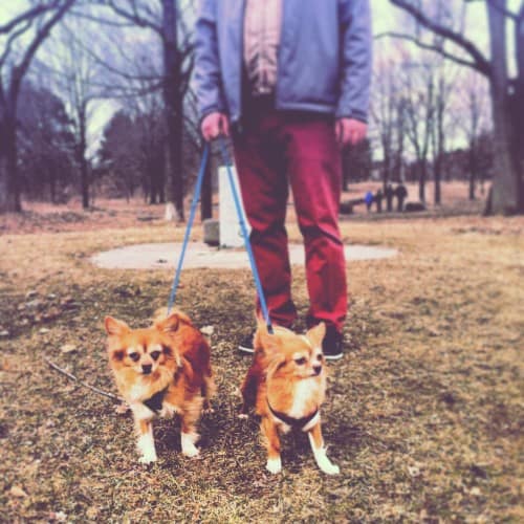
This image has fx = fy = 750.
[INFO] the black sneaker at (332,345) depth from viewpoint (m): 2.38
